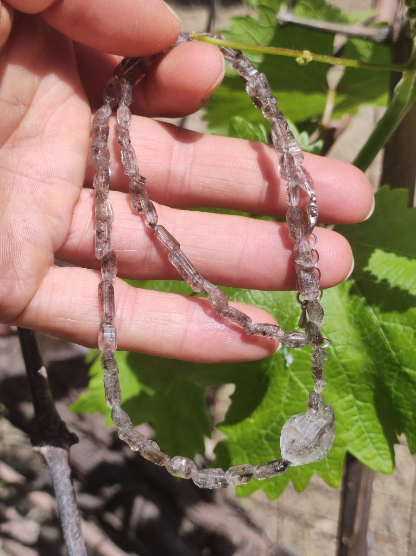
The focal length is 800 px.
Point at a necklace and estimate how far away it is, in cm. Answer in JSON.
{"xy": [301, 227], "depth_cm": 21.3}
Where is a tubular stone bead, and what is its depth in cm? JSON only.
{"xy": [106, 301], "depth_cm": 21.4}
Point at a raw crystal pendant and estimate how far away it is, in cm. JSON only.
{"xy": [307, 437], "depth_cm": 21.5}
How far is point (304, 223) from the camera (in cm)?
21.6
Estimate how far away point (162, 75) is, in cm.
21.9
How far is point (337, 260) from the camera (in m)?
0.218
